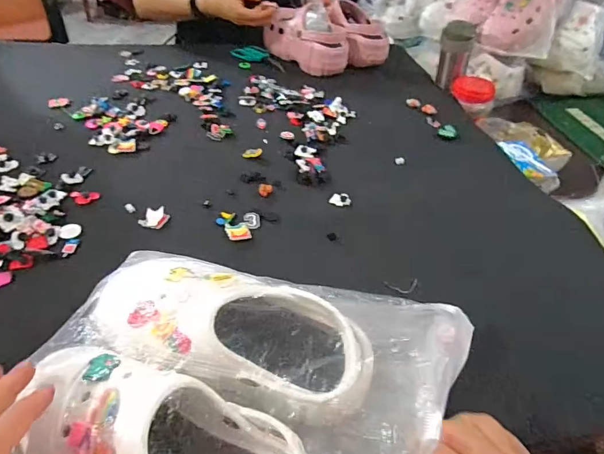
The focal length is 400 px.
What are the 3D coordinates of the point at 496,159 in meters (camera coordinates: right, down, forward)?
(0.343, -0.119, 0.723)

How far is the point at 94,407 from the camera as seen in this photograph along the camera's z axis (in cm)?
27.1

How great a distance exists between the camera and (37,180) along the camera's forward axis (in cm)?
56.0

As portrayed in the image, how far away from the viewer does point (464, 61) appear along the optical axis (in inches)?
34.93

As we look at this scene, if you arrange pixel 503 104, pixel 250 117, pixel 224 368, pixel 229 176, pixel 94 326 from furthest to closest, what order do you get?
pixel 503 104 → pixel 250 117 → pixel 229 176 → pixel 94 326 → pixel 224 368

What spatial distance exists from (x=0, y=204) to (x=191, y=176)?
24.8 cm

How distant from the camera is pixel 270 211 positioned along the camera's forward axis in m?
0.57

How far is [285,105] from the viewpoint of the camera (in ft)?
2.56

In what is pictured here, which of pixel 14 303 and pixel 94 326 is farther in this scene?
pixel 14 303

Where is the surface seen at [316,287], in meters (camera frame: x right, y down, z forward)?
(0.012, 0.055, 0.363)

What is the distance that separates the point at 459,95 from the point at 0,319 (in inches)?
35.16

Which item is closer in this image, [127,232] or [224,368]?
[224,368]

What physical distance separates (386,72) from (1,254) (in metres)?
0.82

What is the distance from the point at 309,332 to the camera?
29.5 cm

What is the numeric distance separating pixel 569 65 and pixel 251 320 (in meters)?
1.19

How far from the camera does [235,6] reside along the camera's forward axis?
864 millimetres

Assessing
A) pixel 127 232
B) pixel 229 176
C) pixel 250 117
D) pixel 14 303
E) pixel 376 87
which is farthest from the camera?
pixel 376 87

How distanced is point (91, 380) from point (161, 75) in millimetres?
710

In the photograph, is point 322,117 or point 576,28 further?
point 576,28

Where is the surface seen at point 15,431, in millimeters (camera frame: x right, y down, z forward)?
(-164, 116, 223)

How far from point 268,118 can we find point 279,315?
20.55 inches

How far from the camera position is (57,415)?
10.76 inches

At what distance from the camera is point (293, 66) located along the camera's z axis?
93.2 cm
